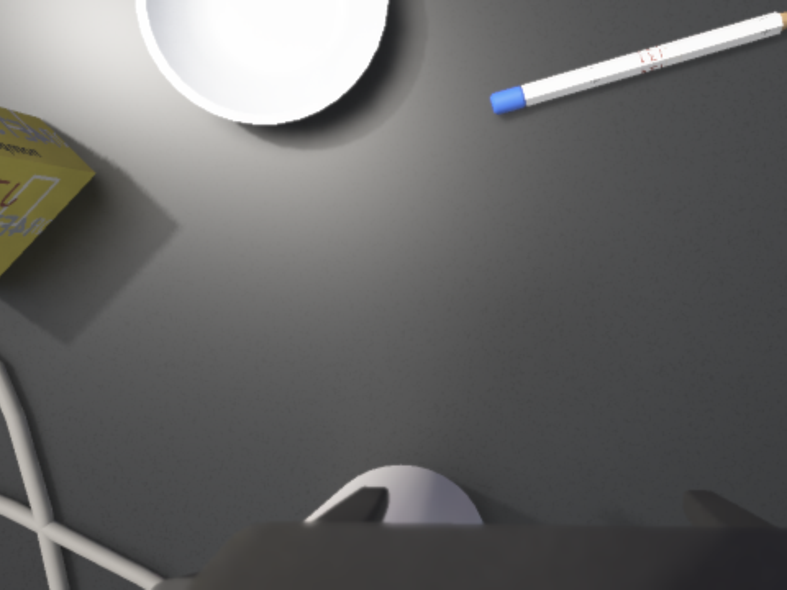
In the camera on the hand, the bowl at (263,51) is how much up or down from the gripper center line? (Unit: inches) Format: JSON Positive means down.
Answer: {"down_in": -4.8}
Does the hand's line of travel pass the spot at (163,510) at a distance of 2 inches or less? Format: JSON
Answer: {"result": false}
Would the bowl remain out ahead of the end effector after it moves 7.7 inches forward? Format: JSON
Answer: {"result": false}
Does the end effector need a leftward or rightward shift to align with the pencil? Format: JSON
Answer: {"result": "right"}
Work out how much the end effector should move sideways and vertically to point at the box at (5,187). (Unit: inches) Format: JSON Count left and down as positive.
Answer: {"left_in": 6.3, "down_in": -2.9}
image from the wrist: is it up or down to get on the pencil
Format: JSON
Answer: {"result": "up"}
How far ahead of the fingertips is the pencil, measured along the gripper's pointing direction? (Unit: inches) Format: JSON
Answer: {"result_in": 3.6}
